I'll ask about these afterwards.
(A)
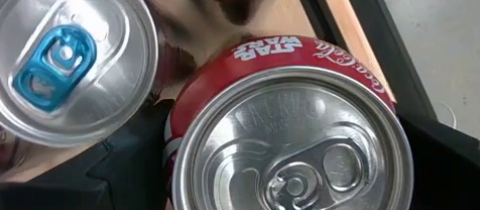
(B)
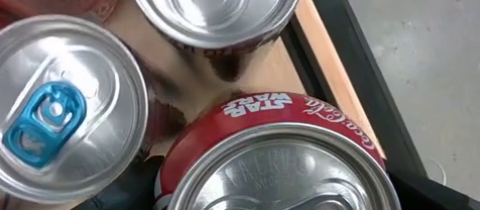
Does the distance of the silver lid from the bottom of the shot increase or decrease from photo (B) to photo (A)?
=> increase
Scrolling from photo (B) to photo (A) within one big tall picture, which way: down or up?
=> down
